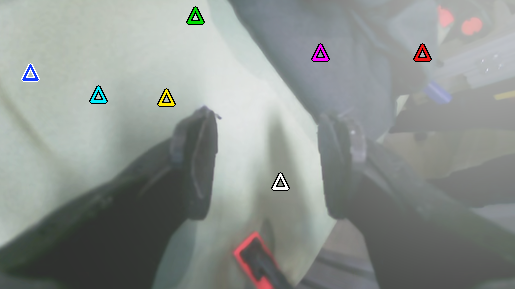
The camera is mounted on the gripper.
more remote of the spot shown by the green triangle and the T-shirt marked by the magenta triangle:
the T-shirt marked by the magenta triangle
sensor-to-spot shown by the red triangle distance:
20.6 centimeters
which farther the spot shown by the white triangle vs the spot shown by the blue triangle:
the spot shown by the white triangle
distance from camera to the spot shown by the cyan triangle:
12.4 centimeters
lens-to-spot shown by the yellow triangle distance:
13.8 centimeters
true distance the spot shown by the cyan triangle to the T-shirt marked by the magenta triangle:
14.3 centimeters
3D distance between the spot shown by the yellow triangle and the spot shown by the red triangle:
21.0 centimeters
